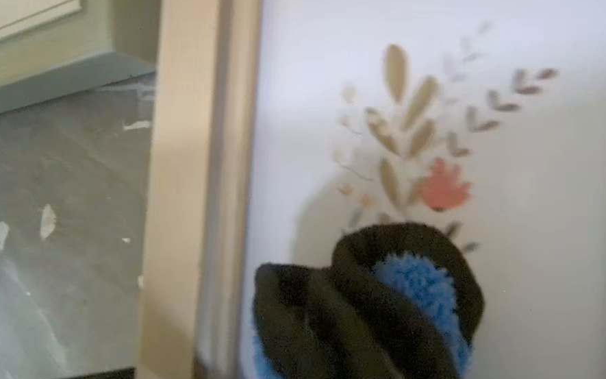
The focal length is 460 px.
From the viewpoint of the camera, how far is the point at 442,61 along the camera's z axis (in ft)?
0.335

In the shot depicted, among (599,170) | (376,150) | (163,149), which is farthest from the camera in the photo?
(163,149)

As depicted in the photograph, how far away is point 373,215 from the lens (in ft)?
0.366

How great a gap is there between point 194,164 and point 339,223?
0.137 feet

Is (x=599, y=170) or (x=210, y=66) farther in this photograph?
(x=210, y=66)

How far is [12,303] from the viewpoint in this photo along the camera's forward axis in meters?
0.198

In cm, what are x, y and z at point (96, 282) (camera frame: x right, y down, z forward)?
(-7.1, 2.9, 17.4)

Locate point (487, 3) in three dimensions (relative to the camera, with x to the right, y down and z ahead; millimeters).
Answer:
(41, -39, 96)

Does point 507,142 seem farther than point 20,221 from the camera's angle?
No

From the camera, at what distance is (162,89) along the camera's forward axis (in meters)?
0.131

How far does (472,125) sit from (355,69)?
0.032 meters

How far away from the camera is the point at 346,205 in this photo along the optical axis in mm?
115

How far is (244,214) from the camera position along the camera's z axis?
0.423 ft

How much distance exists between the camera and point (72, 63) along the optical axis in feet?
0.487

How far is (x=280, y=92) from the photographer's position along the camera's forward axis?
0.123 metres

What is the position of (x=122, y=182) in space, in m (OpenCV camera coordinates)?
(-0.062, -0.003, 0.168)

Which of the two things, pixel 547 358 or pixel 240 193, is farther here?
pixel 240 193

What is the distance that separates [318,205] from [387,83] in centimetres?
3.4

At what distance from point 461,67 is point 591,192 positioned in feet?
0.120

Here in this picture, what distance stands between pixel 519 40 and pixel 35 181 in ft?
0.593

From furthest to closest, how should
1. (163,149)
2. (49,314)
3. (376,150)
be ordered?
(49,314)
(163,149)
(376,150)

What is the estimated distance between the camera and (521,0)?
0.093 m

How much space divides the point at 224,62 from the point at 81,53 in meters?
0.051
